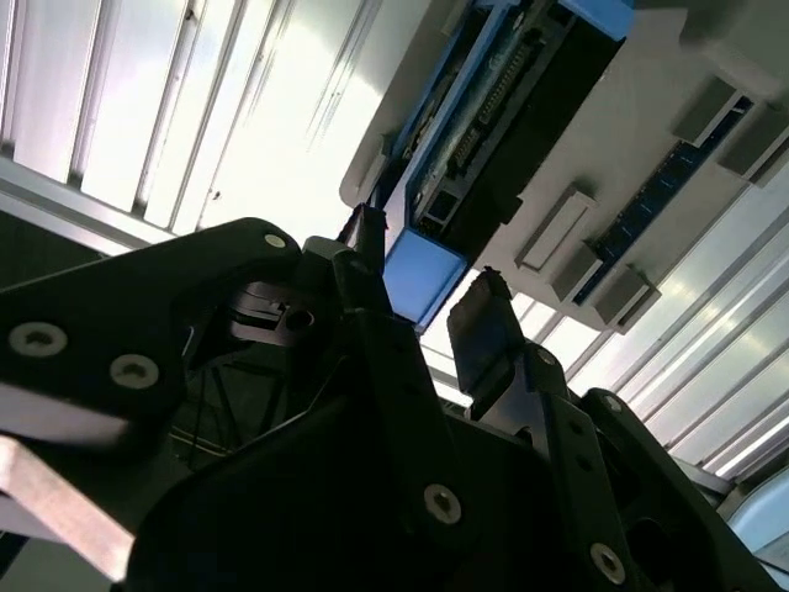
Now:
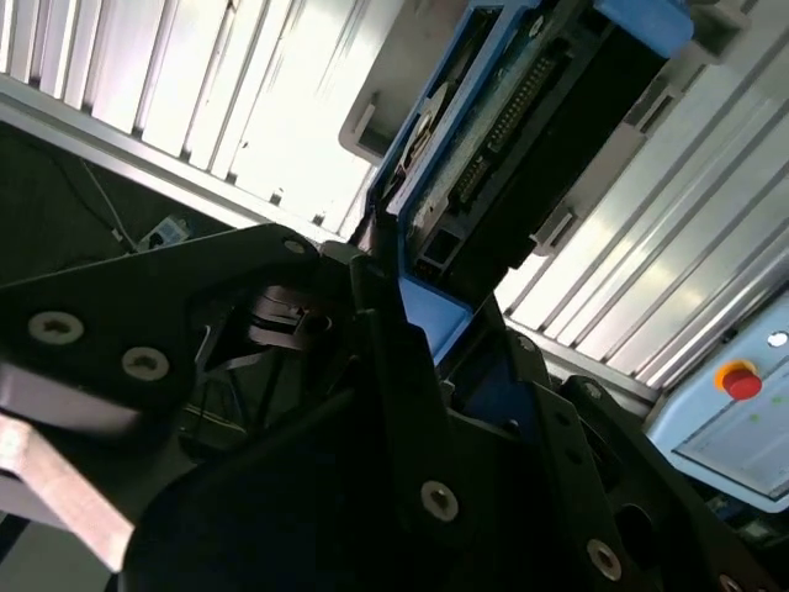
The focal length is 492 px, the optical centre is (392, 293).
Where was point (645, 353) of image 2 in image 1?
[718, 439]
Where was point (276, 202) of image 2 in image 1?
hidden
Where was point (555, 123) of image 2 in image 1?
moved
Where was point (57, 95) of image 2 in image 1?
out of view
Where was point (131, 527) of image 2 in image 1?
on the gripper
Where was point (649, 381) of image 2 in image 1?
[719, 471]
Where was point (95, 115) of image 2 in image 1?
[18, 159]
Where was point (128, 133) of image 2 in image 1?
[63, 182]
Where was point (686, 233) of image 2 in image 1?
[785, 302]
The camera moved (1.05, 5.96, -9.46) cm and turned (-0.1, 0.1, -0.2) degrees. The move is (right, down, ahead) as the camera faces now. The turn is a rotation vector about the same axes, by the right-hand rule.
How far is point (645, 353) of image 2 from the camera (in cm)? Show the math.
In image 1: (718, 439)
Lens distortion: small
Corrected for the turn = (718, 439) rotated by (0.1, -0.1, 0.2) degrees = (716, 439)
Shift in y = 439 - 353 = 86 px
Pixels from centre = 439 - 293 = 146 px
Depth = (focal length × move down - pixels from centre × move ahead) / shift = (492 × 5.96 - 146 × (-9.46)) / 86 = (2932.32 - (-1381.16)) / 86 = 4313.48 / 86 = 50.2 cm
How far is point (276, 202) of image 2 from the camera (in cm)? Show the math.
In image 1: hidden, so can't triangulate
Estimated depth ≈ 42.4 cm
